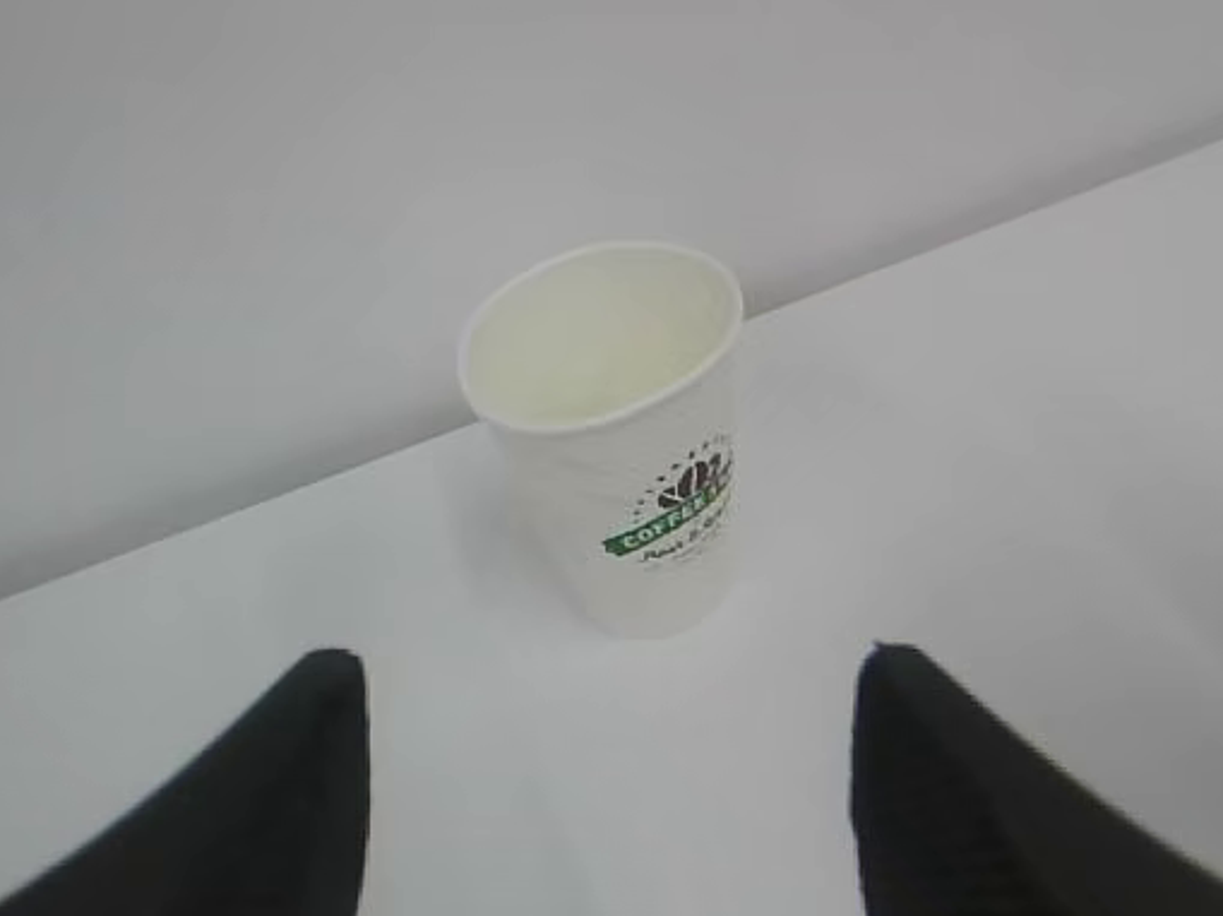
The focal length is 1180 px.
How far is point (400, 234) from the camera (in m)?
0.462
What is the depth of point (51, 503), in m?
0.488
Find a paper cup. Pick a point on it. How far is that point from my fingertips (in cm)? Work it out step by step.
Where the fingertips would meet: pixel (608, 737), depth ≈ 12.0 cm
Paper cup: pixel (611, 438), depth ≈ 32.4 cm
Forward = object depth - fingertip depth = 32.4 - 12.0 = 20.4 cm
Right of the fingertips ≈ 0.5 cm
Down from the fingertips ≈ -2.8 cm
Distance = sqrt(forward^2 + right^2 + down^2) = sqrt(20.4^2 + 0.5^2 + (-2.8)^2) = 20.6 cm
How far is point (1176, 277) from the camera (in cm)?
49.6
